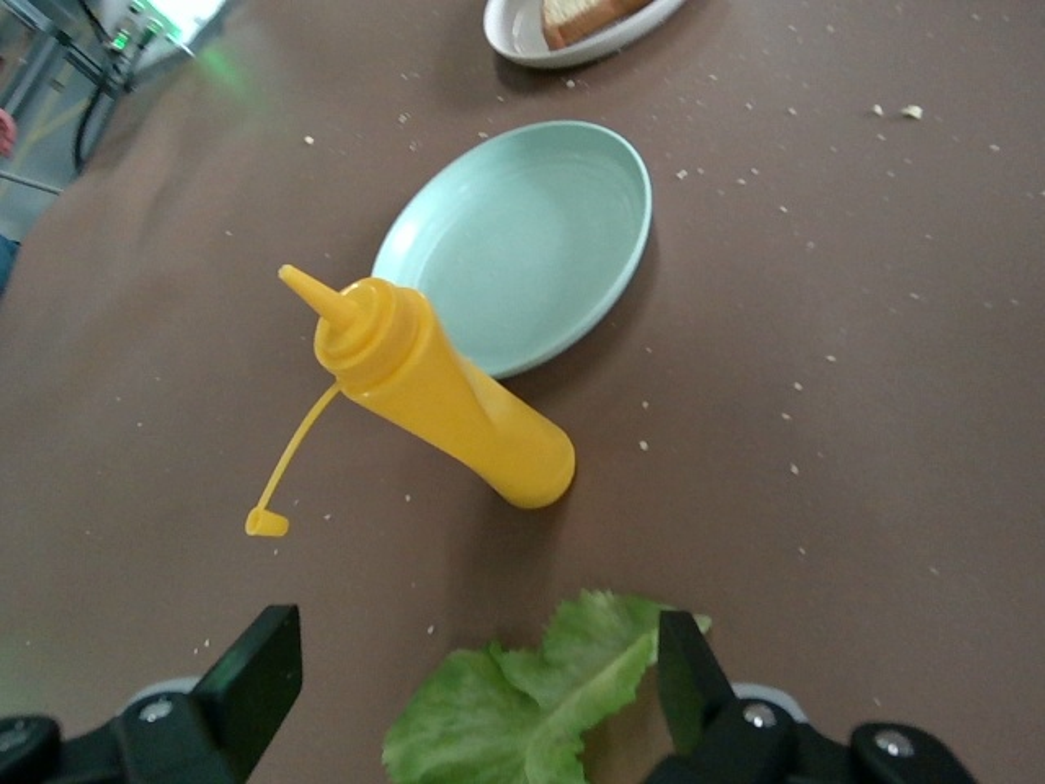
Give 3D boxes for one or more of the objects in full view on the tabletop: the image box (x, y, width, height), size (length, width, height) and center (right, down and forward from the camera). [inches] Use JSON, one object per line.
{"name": "yellow squeeze bottle", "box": [247, 265, 328, 271], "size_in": [5.0, 1.3, 6.5], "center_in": [-2.2, 1.3, 10.8]}

